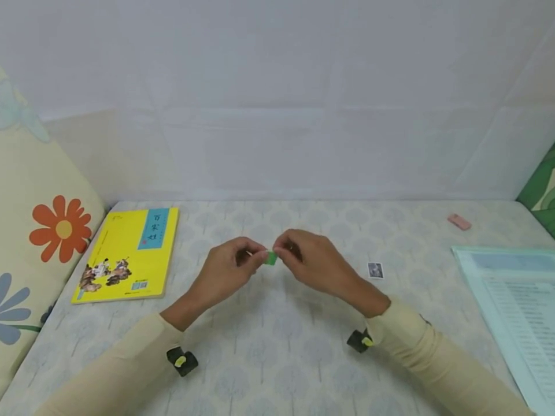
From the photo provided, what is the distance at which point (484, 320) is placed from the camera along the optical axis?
50.0 cm

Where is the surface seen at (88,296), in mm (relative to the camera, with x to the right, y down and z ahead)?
(-346, 179, 504)

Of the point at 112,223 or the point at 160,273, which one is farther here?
the point at 112,223

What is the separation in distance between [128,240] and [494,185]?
83.3cm

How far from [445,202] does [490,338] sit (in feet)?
1.105

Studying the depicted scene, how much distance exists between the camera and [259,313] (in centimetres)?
49.9

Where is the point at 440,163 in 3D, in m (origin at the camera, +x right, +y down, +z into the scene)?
(0.354, -0.105, 0.623)

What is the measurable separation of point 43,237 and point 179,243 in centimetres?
23.8

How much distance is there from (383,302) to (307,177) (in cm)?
36.1

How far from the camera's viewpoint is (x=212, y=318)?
0.487 meters

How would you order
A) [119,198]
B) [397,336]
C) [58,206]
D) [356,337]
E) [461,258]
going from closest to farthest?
[397,336]
[356,337]
[58,206]
[461,258]
[119,198]

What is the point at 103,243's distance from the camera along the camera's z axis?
0.590 meters

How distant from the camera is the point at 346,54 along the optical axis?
0.470 meters

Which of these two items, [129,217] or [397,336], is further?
[129,217]

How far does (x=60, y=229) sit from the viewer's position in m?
0.533

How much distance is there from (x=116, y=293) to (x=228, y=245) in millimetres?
263

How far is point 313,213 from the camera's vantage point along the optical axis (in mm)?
681

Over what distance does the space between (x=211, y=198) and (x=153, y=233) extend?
163 millimetres

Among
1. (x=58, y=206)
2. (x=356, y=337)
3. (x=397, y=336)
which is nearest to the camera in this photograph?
(x=397, y=336)

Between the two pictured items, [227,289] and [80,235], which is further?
[80,235]

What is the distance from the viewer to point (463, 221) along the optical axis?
65.3 cm

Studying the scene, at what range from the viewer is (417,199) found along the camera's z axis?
69.9 centimetres

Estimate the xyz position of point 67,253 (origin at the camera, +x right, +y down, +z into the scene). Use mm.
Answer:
(-421, 101, 551)
